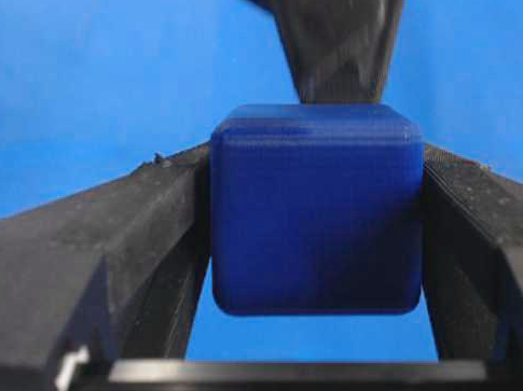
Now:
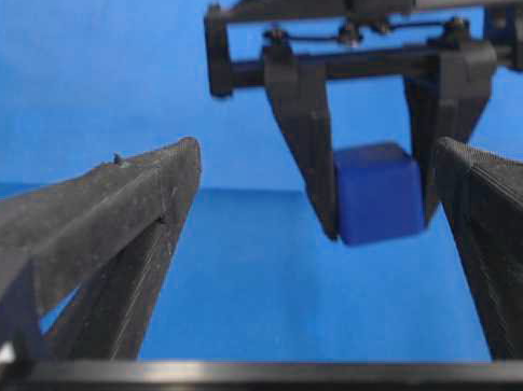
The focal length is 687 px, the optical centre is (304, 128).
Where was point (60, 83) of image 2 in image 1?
[43, 112]
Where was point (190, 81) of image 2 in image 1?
[173, 105]
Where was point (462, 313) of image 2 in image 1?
hidden
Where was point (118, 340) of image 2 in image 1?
on the gripper
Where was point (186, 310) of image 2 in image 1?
hidden
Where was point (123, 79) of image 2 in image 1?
[106, 105]
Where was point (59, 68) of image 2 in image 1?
[42, 96]
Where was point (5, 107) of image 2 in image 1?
out of view
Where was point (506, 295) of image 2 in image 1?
on the gripper
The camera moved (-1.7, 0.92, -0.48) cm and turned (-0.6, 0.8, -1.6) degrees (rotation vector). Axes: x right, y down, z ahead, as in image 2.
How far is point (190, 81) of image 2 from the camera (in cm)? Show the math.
Same point in image 1: (173, 105)
Lens distortion: small
Without the rotation = (173, 105) rotated by (0.6, -0.8, 1.6) degrees = (164, 94)
Disparity in x = 164 - 190 = -26 px
Pixels from centre = 164 - 304 = -140 px
Depth = (focal length * move right - pixels from centre * move ahead) / disparity = (687 * (-1.7) - (-140) * (-0.48)) / (-26) = (-1167.9 - 67.2) / (-26) = -1235.1 / (-26) = 47.5 cm
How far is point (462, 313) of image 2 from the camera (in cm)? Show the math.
Same point in image 1: hidden, so can't triangulate
Estimated depth ≈ 38.9 cm
